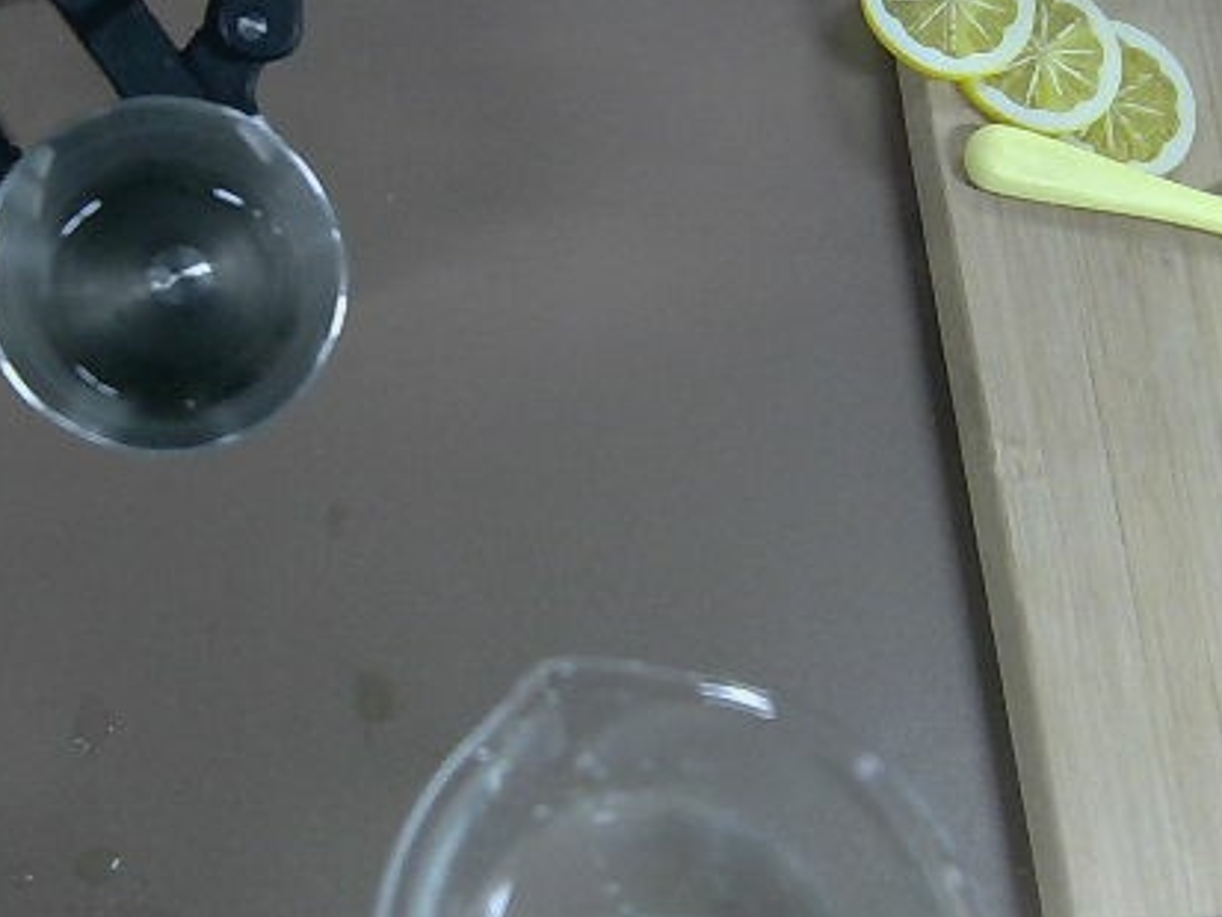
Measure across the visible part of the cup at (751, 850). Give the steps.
Actual size ≈ 16.7 cm
Endpoints: (395, 850), (948, 850)
Size in pixels = 948 - 395 = 553 px
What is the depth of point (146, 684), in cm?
37.6
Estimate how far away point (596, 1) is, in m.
0.450
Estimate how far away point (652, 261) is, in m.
0.435
